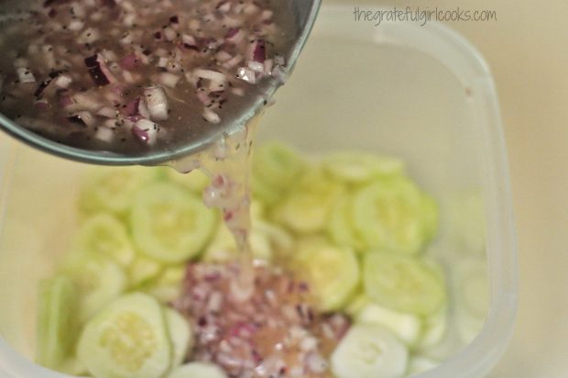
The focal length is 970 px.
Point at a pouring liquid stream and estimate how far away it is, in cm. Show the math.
Location: (230, 191)
Edge pixels: (223, 136), (245, 299)
Apparent size = sqrt((245 - 223)^2 + (299 - 136)^2) = 164 px
Physical size ≈ 6.8 cm
Distance from the camera = focal length * physical size / apparent size = 970 * 6.8 / 164 = 40.2 cm
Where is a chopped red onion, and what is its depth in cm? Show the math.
Location: (157, 103)
Edge pixels: (151, 87), (162, 120)
Apparent size = sqrt((162 - 151)^2 + (120 - 87)^2) = 35 px
Physical size ≈ 1.2 cm
Distance from the camera = focal length * physical size / apparent size = 970 * 1.2 / 35 = 33.3 cm
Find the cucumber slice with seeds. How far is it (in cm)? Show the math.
Location: (56, 322)
Edge pixels: (52, 368), (60, 275)
Apparent size = sqrt((60 - 52)^2 + (368 - 275)^2) = 93 px
Physical size ≈ 4.0 cm
Distance from the camera = focal length * physical size / apparent size = 970 * 4.0 / 93 = 41.7 cm
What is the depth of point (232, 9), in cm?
36.0
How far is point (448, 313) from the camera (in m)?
0.449
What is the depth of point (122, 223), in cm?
47.6
